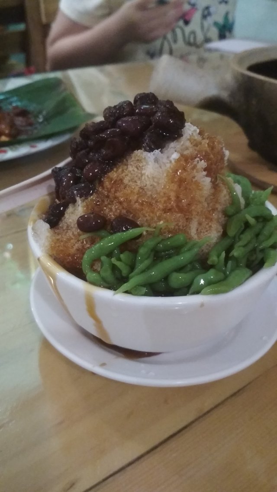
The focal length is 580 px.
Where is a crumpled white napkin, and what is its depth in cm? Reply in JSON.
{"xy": [193, 78], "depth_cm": 74.1}
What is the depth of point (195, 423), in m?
0.387
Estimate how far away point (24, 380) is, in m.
0.413
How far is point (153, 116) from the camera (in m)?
0.418
